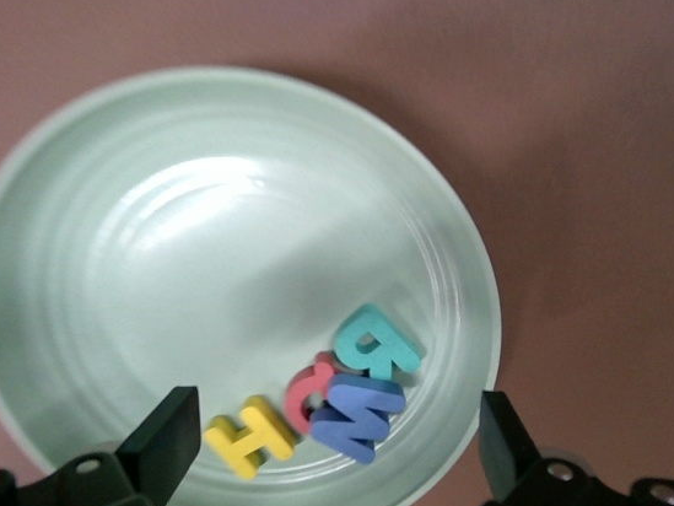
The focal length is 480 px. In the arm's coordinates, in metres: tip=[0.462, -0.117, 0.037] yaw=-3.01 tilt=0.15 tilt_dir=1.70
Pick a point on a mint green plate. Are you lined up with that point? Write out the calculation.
Mint green plate: at (188, 229)
Going straight down, the gripper lands at: (346, 364)
Error right in the picture ≈ -0.062 m
Error up in the picture ≈ 0.058 m
Picture right, in the arm's axes = (cos(yaw), sin(yaw)) = (cos(-3.01), sin(-3.01)) = (-0.991, -0.131)
Picture up, in the arm's axes = (-sin(yaw), cos(yaw)) = (0.131, -0.991)
Move = error right × picture right + error up × picture up = -0.062 × (-0.991, -0.131) + 0.058 × (0.131, -0.991) = (0.069, -0.049) m
Target = tip + move = (0.462, -0.117) + (0.069, -0.049) = (0.531, -0.166) m
Distance to move = √(0.069² + (-0.049)²) = 0.085 m
Lined up (within 0.02 m)? 0.085 ≥ 0.02, so no
